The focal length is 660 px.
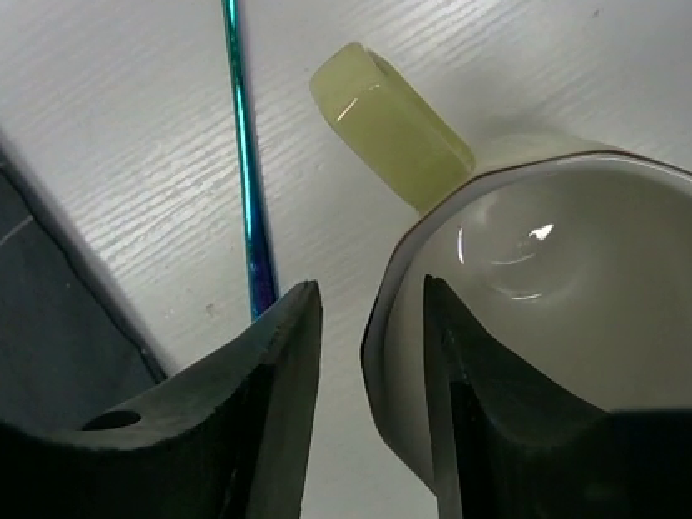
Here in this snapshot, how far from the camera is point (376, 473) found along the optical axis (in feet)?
0.874

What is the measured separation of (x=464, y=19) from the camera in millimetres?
218

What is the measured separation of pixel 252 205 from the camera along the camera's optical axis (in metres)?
0.243

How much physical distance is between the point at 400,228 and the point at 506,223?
0.131ft

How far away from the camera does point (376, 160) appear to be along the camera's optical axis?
13.7cm

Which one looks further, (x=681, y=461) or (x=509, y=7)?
(x=509, y=7)

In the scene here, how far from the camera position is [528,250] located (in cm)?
22.1

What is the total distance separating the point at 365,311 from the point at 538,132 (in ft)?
0.299

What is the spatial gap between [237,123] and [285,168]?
2.3 cm

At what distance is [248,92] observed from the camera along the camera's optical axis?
23.3cm

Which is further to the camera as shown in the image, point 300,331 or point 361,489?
point 361,489

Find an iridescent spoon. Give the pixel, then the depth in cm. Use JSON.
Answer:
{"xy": [233, 55], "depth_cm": 22.9}

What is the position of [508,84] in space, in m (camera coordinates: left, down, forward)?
(-0.056, -0.061, 0.222)

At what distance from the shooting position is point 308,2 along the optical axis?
22.2 centimetres

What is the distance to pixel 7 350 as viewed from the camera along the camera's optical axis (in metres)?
0.270

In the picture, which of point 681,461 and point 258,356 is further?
point 258,356

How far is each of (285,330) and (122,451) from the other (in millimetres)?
64

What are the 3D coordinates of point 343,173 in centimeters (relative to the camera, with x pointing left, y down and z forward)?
(0.1, -3.1, 23.7)
